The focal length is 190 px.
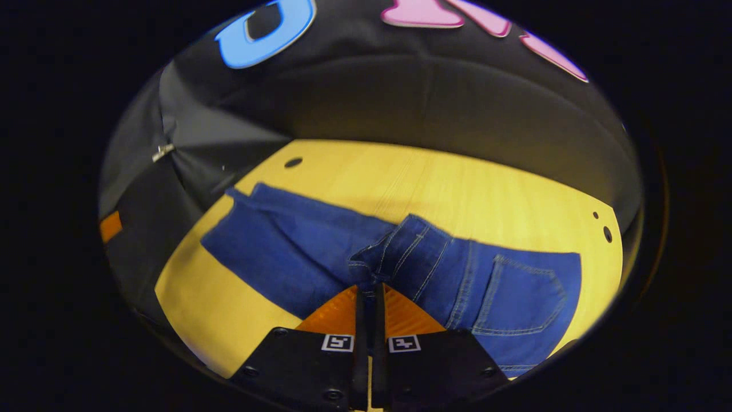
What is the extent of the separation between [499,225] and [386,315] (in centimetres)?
23.4

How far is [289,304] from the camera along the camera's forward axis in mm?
161

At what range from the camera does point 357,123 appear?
387 millimetres

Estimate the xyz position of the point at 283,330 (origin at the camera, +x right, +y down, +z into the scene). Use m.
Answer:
(-0.039, 0.064, 0.062)

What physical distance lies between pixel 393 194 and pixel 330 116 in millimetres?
281

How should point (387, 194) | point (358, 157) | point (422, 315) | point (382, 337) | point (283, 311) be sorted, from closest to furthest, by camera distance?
point (382, 337) < point (422, 315) < point (283, 311) < point (387, 194) < point (358, 157)

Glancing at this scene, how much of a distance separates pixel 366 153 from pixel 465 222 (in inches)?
10.99

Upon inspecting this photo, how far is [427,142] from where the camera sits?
0.36 m

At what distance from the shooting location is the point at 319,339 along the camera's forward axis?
0.06m

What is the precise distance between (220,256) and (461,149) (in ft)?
1.67

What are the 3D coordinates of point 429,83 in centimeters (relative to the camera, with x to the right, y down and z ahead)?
(11.0, -25.2, 23.4)

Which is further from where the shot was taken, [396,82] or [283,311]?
[396,82]

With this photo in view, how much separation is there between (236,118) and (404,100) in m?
0.56

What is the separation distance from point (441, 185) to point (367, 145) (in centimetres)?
22.9

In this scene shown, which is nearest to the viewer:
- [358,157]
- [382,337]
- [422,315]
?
[382,337]

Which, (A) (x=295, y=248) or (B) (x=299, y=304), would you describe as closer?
(B) (x=299, y=304)

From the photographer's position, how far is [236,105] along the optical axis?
1.278 feet

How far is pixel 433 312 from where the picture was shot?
0.449 ft

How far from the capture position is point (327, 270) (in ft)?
0.62

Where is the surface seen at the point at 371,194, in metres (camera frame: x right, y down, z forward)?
(0.007, -0.030, 0.305)

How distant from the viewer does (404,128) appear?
353 millimetres

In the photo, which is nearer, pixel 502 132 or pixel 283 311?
pixel 283 311

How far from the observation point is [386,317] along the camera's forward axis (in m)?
0.09
